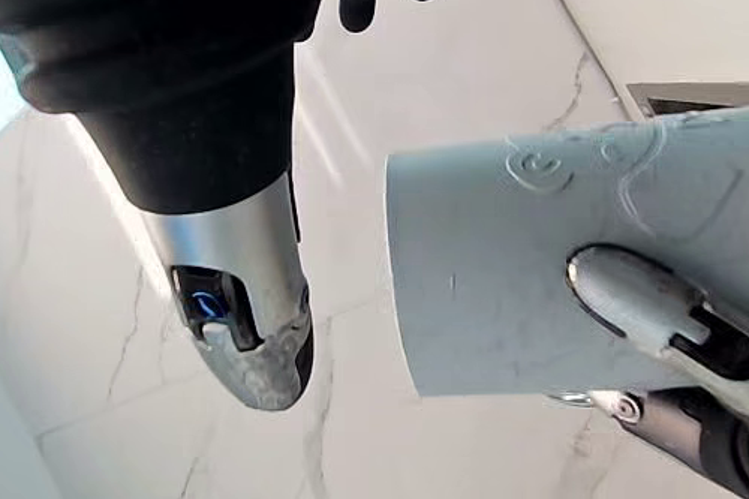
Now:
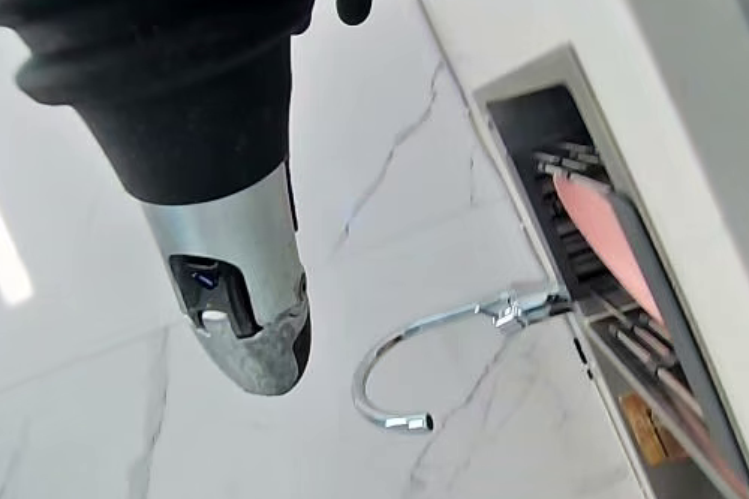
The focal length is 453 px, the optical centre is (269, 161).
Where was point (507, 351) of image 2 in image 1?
hidden
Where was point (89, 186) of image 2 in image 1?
hidden
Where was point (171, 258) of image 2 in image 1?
on the gripper
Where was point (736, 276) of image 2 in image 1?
out of view
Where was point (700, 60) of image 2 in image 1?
out of view
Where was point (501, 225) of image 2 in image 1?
hidden
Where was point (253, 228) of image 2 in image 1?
on the gripper
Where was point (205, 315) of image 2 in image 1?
on the gripper
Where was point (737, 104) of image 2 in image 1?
out of view
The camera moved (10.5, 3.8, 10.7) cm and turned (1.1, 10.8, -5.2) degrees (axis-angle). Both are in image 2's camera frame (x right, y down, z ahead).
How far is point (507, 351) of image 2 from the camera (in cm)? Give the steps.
Match in image 1: hidden, so can't triangulate
Estimated depth ≈ 68.7 cm
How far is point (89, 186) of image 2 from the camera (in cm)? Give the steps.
Match in image 1: hidden, so can't triangulate
Estimated depth ≈ 81.9 cm
